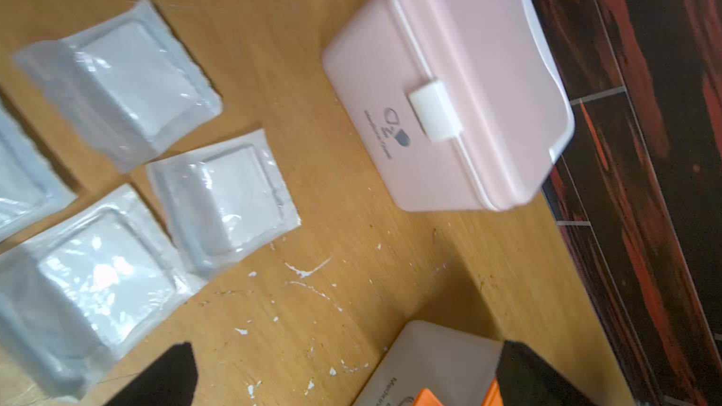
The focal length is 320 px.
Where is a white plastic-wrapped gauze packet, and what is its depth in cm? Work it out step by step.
Location: (120, 76)
Opposite edges: (69, 119), (177, 40)
Size in pixels = √((177 - 69)² + (119 - 40)²) = 134 px
Physical size ≈ 9.9 cm
Distance = focal length × physical size / size in pixels = 320 × 9.9 / 134 = 23.6 cm
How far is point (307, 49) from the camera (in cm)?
35.0
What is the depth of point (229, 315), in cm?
27.7
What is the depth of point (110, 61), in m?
0.24
